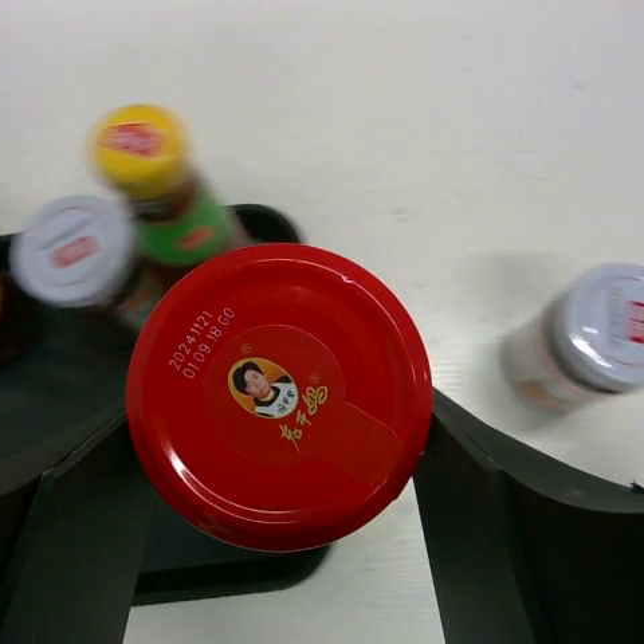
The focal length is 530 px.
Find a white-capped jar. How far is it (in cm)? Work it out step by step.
Location: (617, 334)
Edge pixels: (578, 276), (613, 393)
Apparent span = √((613 - 578)² + (393 - 276)²) = 122 px
Actual span ≈ 5.9 cm
Depth = focal length · actual span / apparent span = 530 · 5.9 / 122 = 25.6 cm
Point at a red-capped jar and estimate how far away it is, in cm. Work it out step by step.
Location: (281, 374)
Edge pixels: (231, 252), (328, 542)
Apparent span = √((328 - 231)² + (542 - 252)²) = 306 px
Actual span ≈ 6.4 cm
Depth = focal length · actual span / apparent span = 530 · 6.4 / 306 = 11.1 cm
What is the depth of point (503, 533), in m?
0.08
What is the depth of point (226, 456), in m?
0.11
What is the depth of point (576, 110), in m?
0.40
